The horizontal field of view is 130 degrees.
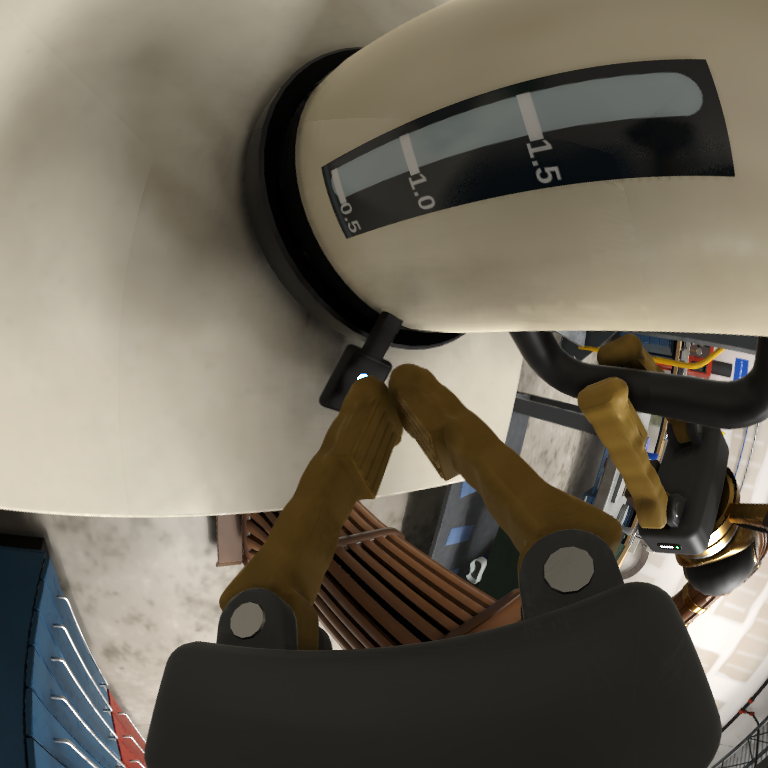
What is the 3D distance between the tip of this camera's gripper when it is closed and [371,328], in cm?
4.1

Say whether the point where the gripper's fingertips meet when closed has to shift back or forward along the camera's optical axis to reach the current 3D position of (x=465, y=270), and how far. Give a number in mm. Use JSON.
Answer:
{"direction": "back", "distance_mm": 43}

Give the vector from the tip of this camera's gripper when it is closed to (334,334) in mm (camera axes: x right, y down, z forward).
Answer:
(-30, -31, 35)

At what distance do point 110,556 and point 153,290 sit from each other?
4.022 feet

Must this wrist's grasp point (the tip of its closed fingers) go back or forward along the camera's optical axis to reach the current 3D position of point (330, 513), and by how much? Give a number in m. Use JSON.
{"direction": "back", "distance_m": 0.043}

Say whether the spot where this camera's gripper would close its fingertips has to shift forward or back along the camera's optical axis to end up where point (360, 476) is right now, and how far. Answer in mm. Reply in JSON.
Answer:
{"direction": "back", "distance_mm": 34}

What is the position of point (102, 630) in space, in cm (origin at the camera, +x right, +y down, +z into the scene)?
(-108.7, 95.2, 73.0)

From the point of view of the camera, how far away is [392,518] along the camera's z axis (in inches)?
61.25

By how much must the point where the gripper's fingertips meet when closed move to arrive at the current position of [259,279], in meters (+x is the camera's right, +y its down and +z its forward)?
(-0.060, -0.053, 0.005)

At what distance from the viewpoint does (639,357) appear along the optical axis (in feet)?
0.494

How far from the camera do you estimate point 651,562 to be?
468.9 cm

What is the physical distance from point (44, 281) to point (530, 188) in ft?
0.546

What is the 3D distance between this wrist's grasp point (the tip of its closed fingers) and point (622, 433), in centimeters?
11.6

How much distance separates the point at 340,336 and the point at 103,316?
0.115 meters

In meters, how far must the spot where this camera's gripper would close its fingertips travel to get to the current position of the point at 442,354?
0.097

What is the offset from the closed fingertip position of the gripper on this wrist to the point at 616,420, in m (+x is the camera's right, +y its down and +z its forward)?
(0.109, 0.012, 0.003)

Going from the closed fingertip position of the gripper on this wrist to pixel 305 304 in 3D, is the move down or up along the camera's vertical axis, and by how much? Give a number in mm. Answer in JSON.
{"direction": "up", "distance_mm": 42}

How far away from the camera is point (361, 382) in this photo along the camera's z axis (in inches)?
4.79

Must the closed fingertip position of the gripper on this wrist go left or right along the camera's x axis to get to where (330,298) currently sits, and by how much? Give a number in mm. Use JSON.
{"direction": "left", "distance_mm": 28}

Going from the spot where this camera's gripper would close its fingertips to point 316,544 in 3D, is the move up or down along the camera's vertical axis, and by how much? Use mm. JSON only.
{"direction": "down", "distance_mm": 37}
